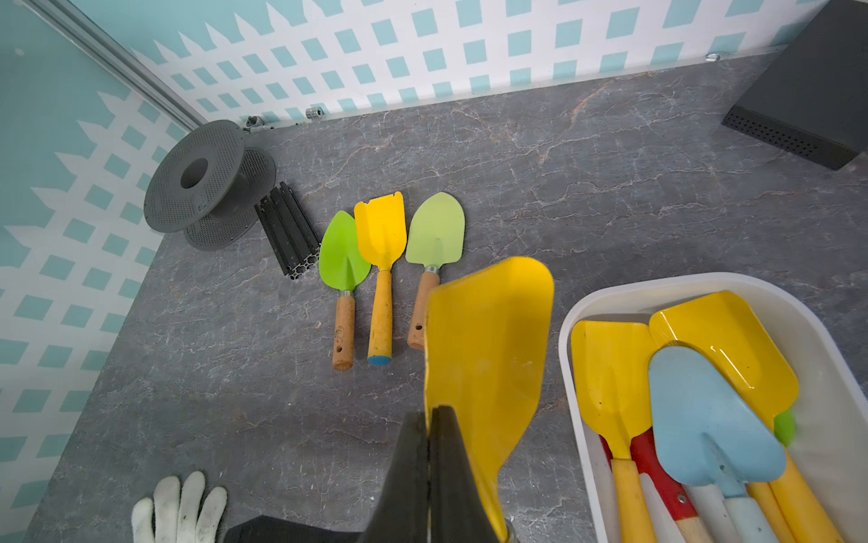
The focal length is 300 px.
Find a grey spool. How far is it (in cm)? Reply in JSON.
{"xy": [197, 177], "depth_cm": 50.4}
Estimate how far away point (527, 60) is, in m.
0.432
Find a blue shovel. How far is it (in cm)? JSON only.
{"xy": [700, 413], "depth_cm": 23.5}
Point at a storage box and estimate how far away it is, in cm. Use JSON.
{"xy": [577, 306], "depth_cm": 24.5}
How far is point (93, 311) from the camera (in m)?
0.513
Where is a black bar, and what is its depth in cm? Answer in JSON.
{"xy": [286, 230], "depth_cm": 44.7}
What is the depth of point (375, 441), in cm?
31.8
